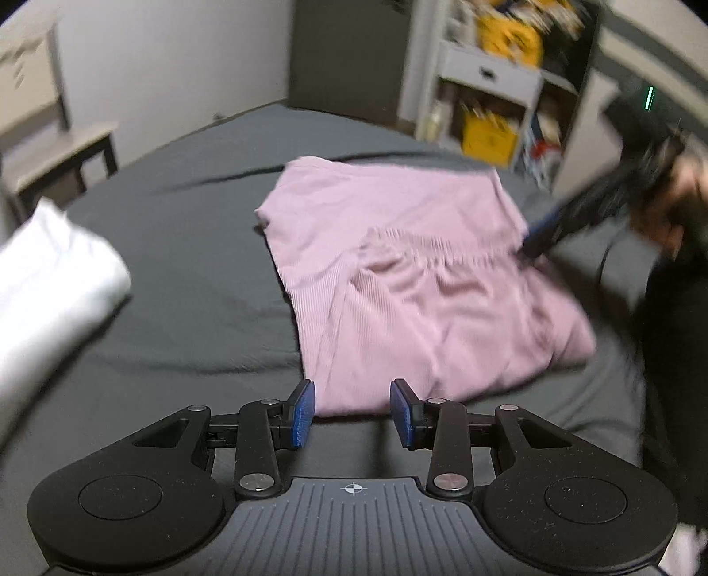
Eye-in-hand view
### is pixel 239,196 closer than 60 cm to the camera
yes

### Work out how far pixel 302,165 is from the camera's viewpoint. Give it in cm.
about 40.4 cm

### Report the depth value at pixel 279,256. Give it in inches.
about 11.6 in

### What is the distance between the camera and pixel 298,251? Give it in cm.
about 30.1 cm

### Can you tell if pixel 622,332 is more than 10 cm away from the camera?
yes

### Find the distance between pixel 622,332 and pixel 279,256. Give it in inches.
about 14.5 in

